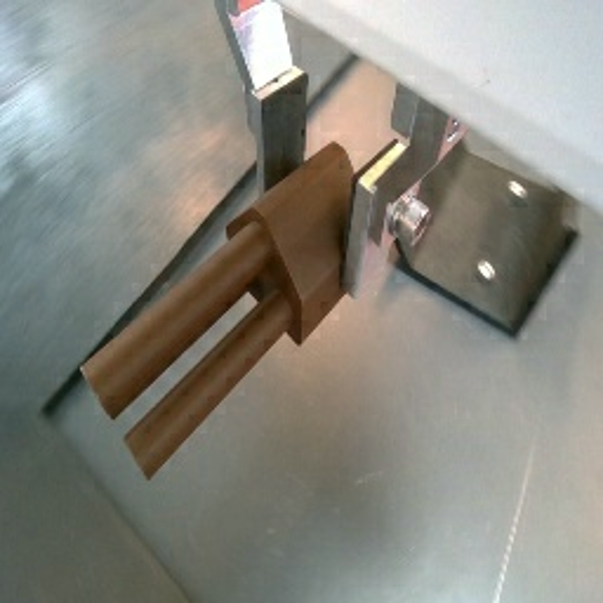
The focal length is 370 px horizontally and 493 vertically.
Input: Where along the depth axis is the spot at column 568, row 241, counting from the camera? (in centimeters)
Output: 20.7 cm.
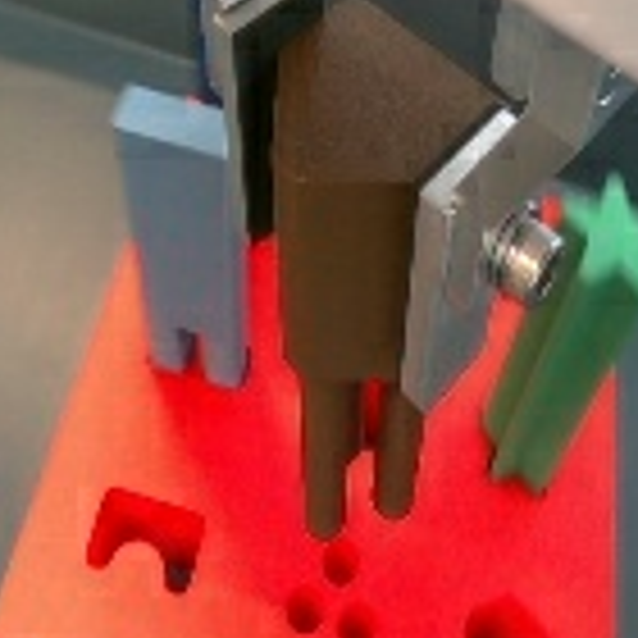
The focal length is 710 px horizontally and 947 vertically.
Input: Where along the depth axis is the spot at column 79, row 553, counting from the camera? (in centimeters)
Output: 26.7 cm.
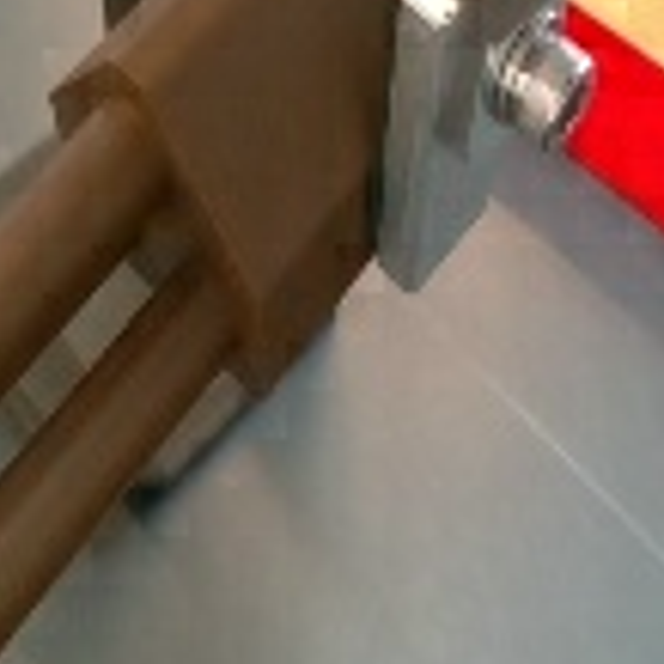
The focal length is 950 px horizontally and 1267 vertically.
Input: Where along the depth axis is the spot at column 252, row 179, counting from the camera? (in centimeters)
Output: 11.8 cm.
